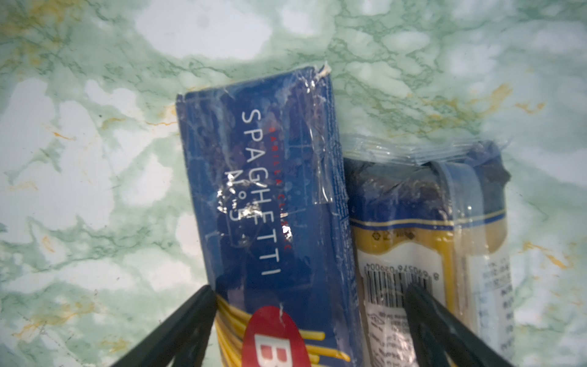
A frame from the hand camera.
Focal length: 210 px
Question: Give the depth of the point at x=277, y=84 relative to the camera. Roughly is fine.
Answer: 92 mm

Question: How much distance separates the camera from the point at x=249, y=43? Roughly is fine.
Answer: 122 mm

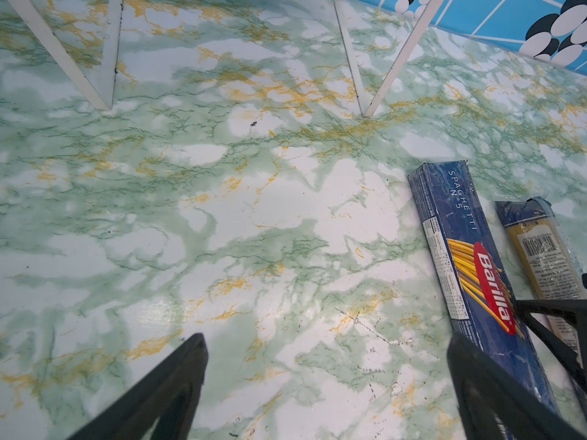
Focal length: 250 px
Question: Give the depth of the point at x=274, y=382 relative to the camera. Roughly is fine.
Answer: 215 mm

Question: How much distance separates the camera from the point at x=493, y=218? Roughly is fine.
Answer: 295 mm

